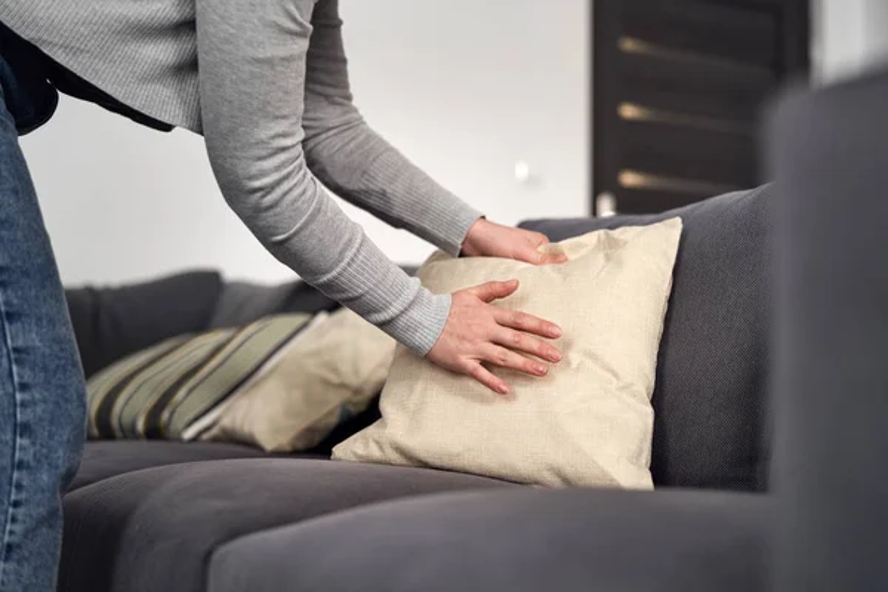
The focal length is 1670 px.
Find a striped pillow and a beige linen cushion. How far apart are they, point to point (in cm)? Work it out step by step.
Striped pillow: pixel (184, 379), depth ~ 314.2 cm
Beige linen cushion: pixel (561, 401), depth ~ 214.7 cm
Offset across the image ~ 64.2 cm
Depth offset = 314.2 - 214.7 = 99.5 cm
Distance = sqrt(offset across the image**2 + depth offset**2) = sqrt(64.2**2 + 99.5**2) = 118.4 cm
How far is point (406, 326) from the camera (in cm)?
217.5
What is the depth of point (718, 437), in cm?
216.6
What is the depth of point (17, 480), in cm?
185.7
